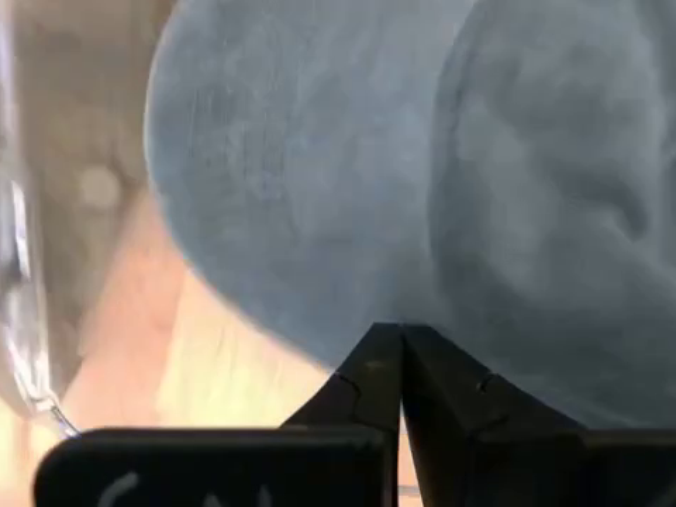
> How far away does the spot at x=251, y=24 sit from the point where this was shot? Answer in a sentence.
The distance between the camera and the spot at x=251, y=24 comes out to 11 cm.
> Kindly provide the distance between the spot at x=559, y=193 and the spot at x=251, y=24. Answer in a sentence.
The spot at x=559, y=193 and the spot at x=251, y=24 sit about 9 cm from each other.
> What is the Euclidean distance between the spot at x=647, y=155 and the spot at x=382, y=402? Answer in a sentence.
The real-world distance between the spot at x=647, y=155 and the spot at x=382, y=402 is approximately 9 cm.
> Distance of the spot at x=217, y=73 from the lens? Answer in a sentence.
The estimated depth of the spot at x=217, y=73 from the camera is 12 cm.
> Which one is closer to the lens, the spot at x=617, y=380 or the spot at x=382, y=402, in this image? Answer in a sentence.
Comparing how far the spot at x=617, y=380 and the spot at x=382, y=402 are from the camera, the nearer is the spot at x=382, y=402.
> Guess how far the spot at x=647, y=155 is from the lens. Answer in a sentence.
Judging by eye, the spot at x=647, y=155 is 11 cm from the camera.
